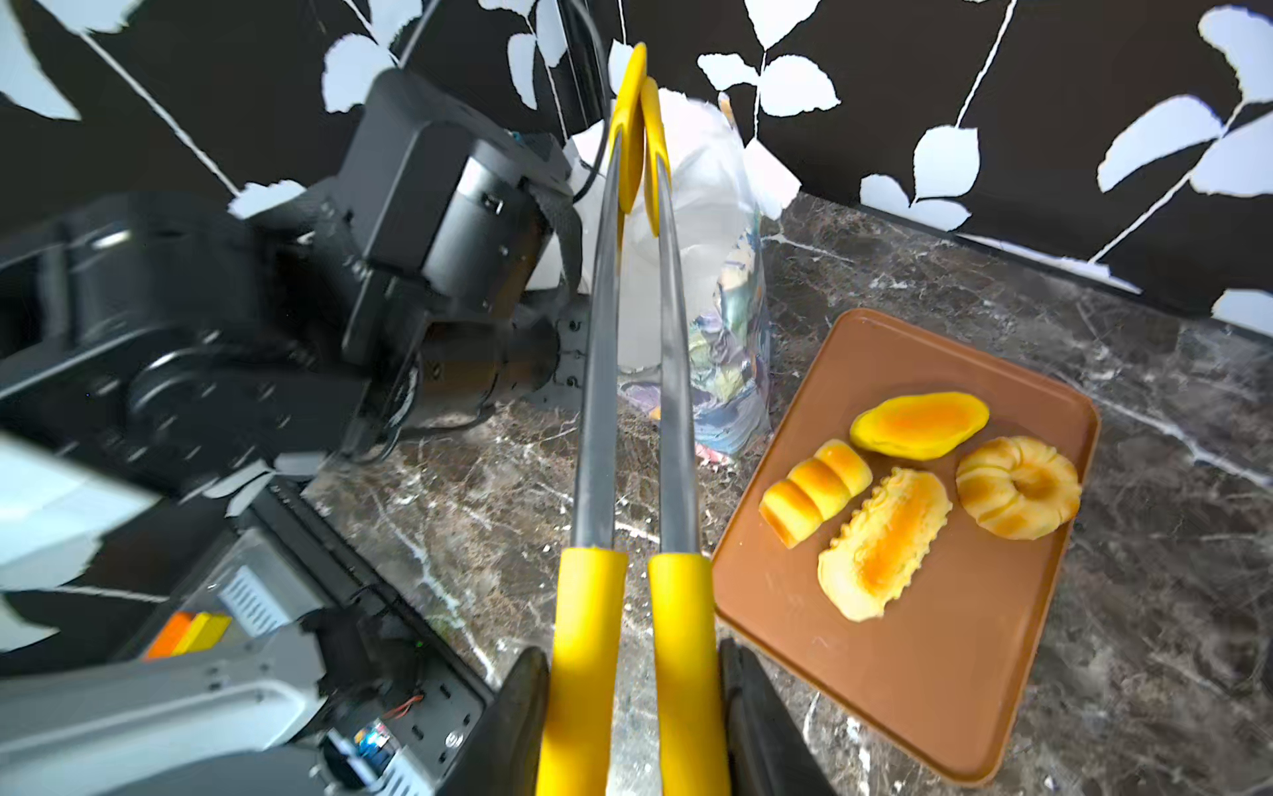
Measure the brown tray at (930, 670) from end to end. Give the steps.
True size ≈ 37.8 cm
Opposite edges: (840, 703), (977, 351)
Size in the image = √((977 - 840)² + (703 - 351)²) = 378 px
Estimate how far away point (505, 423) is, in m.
0.557
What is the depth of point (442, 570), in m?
0.506
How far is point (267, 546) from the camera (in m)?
0.552
